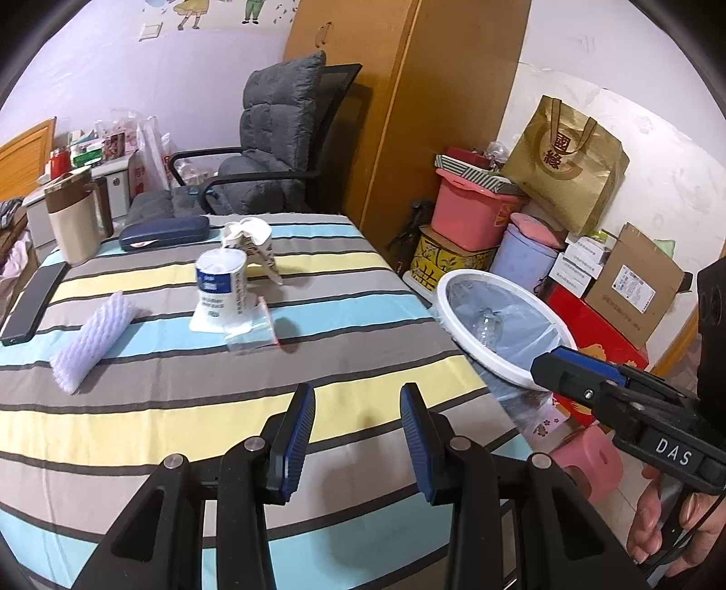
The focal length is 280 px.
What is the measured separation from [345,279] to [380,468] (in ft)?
0.742

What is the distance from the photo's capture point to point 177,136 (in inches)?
30.31

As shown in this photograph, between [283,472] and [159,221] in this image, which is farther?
[159,221]

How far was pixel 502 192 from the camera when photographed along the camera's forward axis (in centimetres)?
62.9

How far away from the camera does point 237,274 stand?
21.3 centimetres

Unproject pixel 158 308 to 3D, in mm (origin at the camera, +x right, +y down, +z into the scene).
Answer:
(-207, -9, 232)

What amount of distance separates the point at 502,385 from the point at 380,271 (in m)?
0.212

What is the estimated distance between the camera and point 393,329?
0.285 m

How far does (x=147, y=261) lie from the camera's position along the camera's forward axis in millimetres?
285

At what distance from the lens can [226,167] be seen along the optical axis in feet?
2.125

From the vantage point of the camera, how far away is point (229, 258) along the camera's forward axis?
0.729 ft

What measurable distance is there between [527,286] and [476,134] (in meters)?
0.534

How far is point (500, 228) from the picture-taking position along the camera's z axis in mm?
772

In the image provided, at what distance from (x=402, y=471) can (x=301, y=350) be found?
0.131 metres

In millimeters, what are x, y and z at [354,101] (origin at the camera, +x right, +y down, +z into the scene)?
(-15, -571, 574)

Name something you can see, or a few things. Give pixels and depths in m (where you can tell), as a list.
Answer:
- squashed blue-and-white paper cup (221, 291): 0.213 m
- striped tablecloth (136, 409): 0.152 m
- white foam sleeve (91, 334)
- crumpled patterned paper cup (252, 243): 0.234 m

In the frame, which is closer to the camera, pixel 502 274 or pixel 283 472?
pixel 283 472

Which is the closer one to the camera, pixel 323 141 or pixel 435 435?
pixel 435 435
